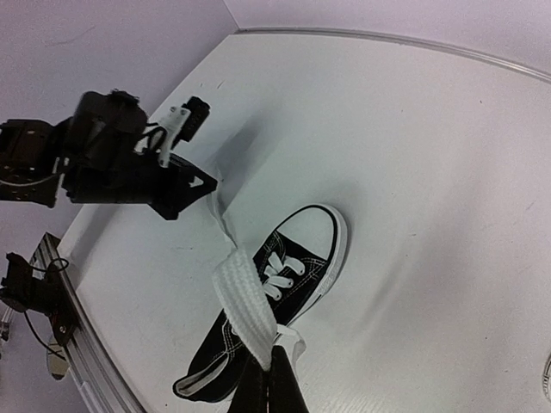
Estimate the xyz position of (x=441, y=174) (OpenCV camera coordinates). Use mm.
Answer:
(201, -38, 306)

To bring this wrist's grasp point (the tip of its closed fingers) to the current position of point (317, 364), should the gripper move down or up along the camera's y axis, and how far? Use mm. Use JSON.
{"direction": "down", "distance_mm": 108}

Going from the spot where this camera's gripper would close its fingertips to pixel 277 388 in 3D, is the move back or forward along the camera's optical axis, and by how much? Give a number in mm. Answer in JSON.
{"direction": "back", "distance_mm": 26}

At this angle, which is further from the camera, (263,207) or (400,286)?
(263,207)

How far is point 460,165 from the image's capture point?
30.0 centimetres

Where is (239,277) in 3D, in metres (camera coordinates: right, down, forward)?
(-0.011, 0.027, 0.110)

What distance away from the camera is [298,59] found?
1.708 ft

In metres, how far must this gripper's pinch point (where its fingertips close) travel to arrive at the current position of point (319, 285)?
0.194

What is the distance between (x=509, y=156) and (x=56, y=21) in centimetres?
80.2

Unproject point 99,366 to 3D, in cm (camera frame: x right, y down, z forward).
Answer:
(-26.1, 24.5, 36.0)

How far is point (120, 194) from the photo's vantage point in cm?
29.5

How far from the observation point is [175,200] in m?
0.335

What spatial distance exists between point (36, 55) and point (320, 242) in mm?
634

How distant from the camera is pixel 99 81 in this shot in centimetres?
54.4

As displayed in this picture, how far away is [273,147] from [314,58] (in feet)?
0.717

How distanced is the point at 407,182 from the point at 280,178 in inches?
6.57

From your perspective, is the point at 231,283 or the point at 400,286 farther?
the point at 400,286

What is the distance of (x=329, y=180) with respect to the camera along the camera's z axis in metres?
0.366

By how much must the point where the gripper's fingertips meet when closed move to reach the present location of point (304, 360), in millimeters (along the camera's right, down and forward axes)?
(34, 106, 182)

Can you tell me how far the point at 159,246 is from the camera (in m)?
0.434

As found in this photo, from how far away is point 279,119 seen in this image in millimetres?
457

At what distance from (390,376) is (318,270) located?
0.128 meters

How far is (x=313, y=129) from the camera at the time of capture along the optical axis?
0.418 m

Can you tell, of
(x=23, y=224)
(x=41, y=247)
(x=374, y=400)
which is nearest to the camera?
(x=374, y=400)

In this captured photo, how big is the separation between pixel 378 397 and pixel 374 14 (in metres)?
0.609

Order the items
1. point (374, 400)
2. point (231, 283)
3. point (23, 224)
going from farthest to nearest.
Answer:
point (23, 224) > point (374, 400) > point (231, 283)

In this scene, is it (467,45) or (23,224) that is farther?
(23,224)
